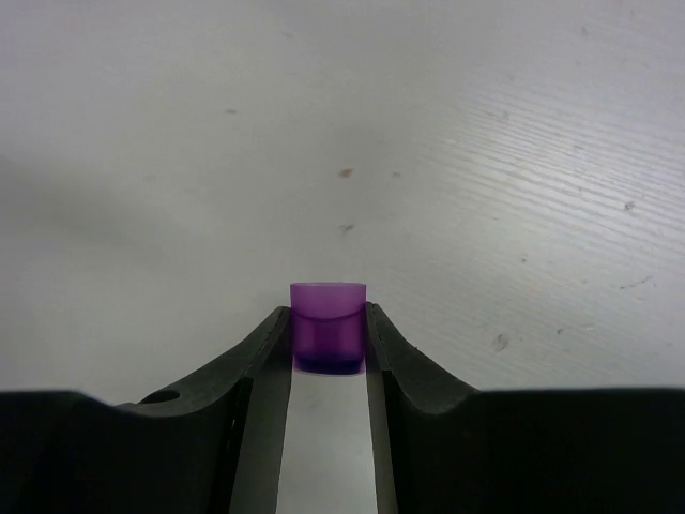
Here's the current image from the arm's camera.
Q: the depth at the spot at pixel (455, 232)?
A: 0.199m.
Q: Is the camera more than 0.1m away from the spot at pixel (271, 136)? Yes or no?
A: Yes.
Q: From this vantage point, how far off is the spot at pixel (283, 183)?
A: 0.213m.
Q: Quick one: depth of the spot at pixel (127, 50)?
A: 0.229m.
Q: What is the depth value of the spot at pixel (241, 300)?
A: 0.216m.
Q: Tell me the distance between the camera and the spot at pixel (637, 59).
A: 0.187m.
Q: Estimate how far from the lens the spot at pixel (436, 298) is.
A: 0.200m.
